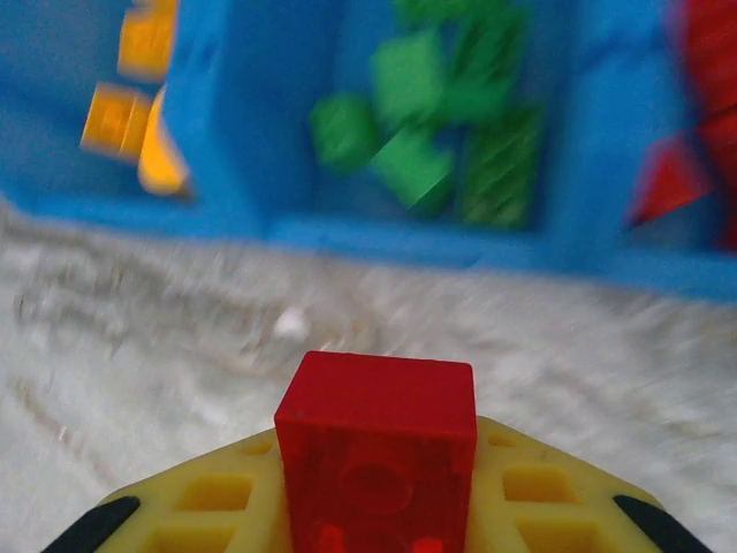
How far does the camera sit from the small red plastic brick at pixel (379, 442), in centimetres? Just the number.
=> 6.9
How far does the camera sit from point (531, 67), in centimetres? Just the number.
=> 24.7
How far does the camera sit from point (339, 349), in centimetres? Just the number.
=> 26.6
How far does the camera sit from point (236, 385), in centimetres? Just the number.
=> 28.1
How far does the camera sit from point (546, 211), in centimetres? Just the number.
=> 18.7
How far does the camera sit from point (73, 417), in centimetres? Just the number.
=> 31.2
